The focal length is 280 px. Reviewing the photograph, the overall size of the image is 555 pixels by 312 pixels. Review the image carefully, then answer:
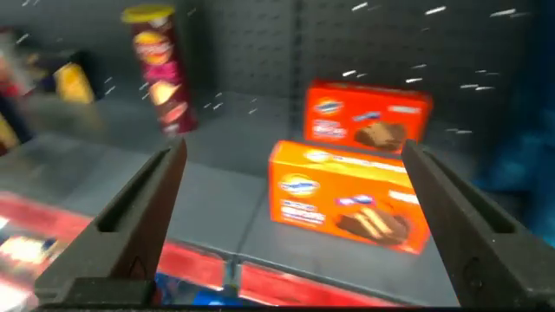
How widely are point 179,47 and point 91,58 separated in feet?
0.797

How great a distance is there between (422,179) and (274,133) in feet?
1.345

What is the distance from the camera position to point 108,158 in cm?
46.3

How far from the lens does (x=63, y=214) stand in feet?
1.263

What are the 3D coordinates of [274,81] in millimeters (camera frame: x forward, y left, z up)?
(529, 6, 136)

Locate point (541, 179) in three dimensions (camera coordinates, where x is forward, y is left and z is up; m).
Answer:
(0.317, -0.296, -0.028)

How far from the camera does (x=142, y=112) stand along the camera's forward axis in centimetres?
55.9

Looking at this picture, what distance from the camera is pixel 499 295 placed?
2.69 inches

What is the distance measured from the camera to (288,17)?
0.454 metres

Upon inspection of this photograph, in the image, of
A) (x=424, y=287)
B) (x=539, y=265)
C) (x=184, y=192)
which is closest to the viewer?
(x=539, y=265)

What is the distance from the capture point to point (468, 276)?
0.080 meters

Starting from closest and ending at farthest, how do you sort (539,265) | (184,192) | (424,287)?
1. (539,265)
2. (424,287)
3. (184,192)

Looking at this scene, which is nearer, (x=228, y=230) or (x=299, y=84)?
(x=228, y=230)

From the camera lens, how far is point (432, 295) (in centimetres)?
28.4

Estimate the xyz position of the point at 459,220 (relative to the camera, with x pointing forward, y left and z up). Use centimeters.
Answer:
(8.5, -5.5, -2.0)

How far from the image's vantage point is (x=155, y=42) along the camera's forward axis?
438 millimetres

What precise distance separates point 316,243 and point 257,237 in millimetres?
70

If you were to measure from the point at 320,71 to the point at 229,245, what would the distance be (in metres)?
0.331

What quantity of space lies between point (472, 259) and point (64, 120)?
2.222 feet

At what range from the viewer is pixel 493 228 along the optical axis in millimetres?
80

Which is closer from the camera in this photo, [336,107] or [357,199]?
[357,199]

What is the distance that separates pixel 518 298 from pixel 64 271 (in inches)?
4.01
